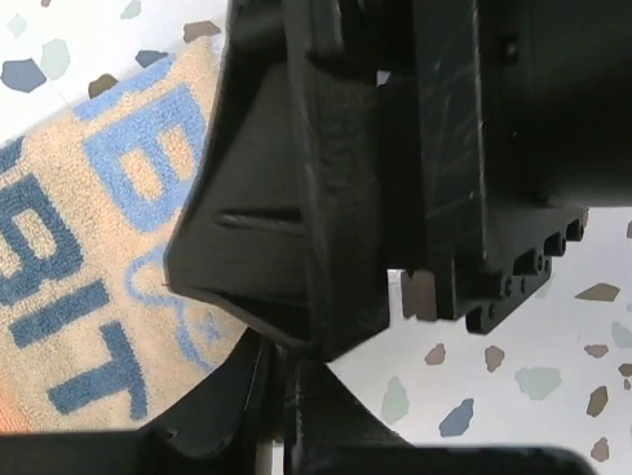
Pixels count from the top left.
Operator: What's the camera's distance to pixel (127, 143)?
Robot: 6.9 in.
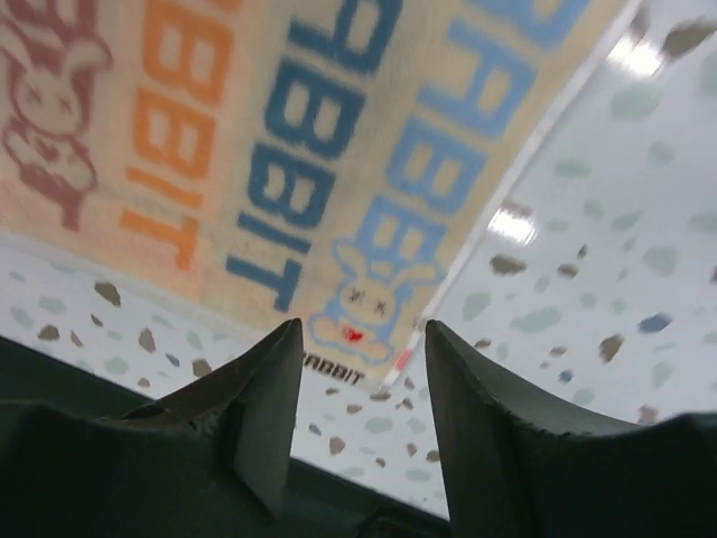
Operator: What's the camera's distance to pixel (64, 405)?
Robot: 13.2 in.
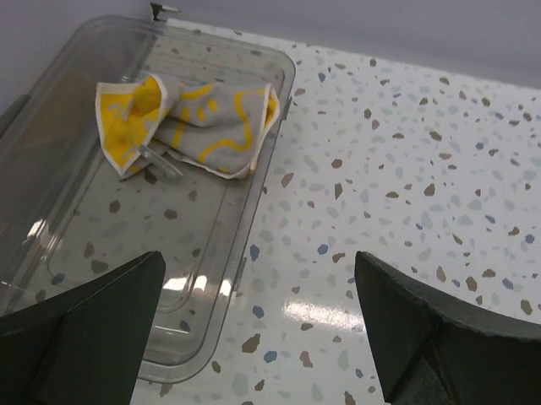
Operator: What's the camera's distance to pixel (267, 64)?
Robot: 20.1 in.
